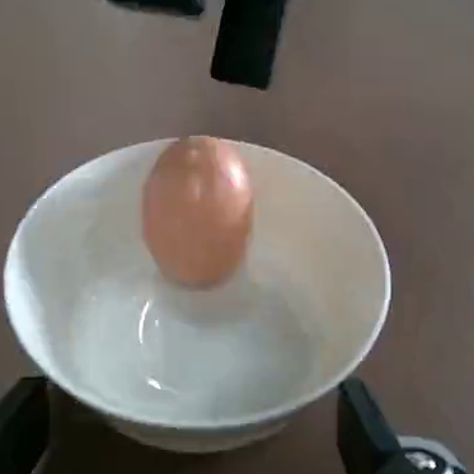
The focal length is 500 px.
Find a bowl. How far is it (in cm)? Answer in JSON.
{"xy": [195, 306], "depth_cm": 19.2}
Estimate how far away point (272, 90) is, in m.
0.32
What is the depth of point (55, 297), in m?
0.17
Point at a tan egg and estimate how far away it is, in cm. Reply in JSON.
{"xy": [197, 209], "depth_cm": 17.6}
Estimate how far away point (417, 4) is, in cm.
43.9
